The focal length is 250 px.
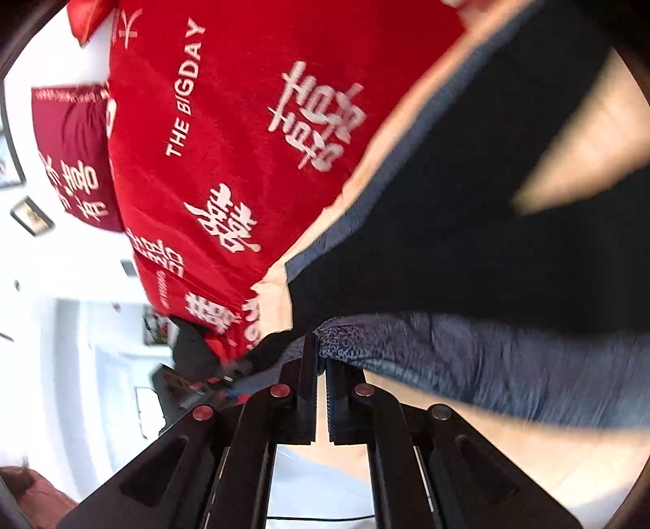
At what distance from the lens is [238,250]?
62.1cm

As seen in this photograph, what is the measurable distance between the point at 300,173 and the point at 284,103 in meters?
0.133

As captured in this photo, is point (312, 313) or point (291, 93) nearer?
point (291, 93)

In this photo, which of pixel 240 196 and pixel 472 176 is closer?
pixel 472 176

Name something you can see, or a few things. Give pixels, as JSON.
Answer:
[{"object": "red pillow", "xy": [68, 154]}, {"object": "pants", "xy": [447, 243]}, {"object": "printed band", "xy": [466, 349]}]

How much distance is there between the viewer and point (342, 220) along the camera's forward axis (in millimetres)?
413

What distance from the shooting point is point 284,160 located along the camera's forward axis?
1.273ft

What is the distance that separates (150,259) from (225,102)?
0.728 meters

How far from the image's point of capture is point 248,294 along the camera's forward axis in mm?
824

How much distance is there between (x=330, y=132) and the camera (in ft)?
1.027

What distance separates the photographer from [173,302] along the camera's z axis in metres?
1.185

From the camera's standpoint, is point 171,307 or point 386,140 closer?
point 386,140

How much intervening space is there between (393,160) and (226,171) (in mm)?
313

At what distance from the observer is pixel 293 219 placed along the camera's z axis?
1.665 ft

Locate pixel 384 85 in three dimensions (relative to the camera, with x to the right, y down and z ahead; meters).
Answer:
(0.084, -0.247, 0.245)

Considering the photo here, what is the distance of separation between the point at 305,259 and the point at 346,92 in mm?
315

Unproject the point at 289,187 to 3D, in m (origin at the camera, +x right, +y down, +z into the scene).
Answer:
(-0.054, -0.163, 0.435)

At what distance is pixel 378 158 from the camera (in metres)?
0.327
